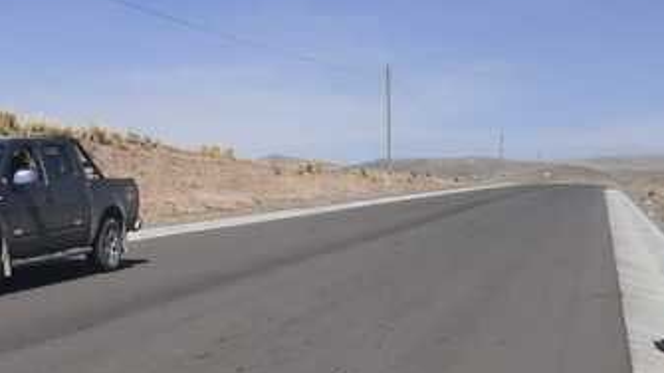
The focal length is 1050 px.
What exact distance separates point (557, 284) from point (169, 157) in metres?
42.4

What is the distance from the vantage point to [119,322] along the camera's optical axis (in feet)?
33.4

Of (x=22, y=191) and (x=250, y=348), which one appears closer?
(x=250, y=348)

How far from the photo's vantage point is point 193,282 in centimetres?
1374

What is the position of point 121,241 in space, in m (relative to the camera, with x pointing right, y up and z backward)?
(-3.13, -0.82, -15.67)

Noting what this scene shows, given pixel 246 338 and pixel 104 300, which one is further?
pixel 104 300

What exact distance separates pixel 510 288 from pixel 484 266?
9.12 ft

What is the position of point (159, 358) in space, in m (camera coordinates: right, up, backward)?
(-1.39, -1.38, -8.40)

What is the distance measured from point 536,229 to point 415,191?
50304mm

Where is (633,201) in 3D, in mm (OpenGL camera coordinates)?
(15151, -751, -52460)

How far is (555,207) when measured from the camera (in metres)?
40.2

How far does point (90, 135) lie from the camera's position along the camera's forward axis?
50.6 meters

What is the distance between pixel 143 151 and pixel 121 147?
69.4 inches

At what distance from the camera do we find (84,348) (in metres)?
8.76

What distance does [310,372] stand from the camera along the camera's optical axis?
8012mm

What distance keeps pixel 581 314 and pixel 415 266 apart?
4.91 meters

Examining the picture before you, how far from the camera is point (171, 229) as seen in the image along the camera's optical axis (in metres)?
25.3

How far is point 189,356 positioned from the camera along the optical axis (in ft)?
27.9

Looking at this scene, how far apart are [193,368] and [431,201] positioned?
1635 inches

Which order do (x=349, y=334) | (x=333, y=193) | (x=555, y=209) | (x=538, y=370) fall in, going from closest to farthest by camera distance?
(x=538, y=370)
(x=349, y=334)
(x=555, y=209)
(x=333, y=193)

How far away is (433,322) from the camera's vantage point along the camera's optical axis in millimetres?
10580

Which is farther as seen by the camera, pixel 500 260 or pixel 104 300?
pixel 500 260

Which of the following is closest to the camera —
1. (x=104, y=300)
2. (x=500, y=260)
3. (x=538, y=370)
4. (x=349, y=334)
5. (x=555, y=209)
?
(x=538, y=370)
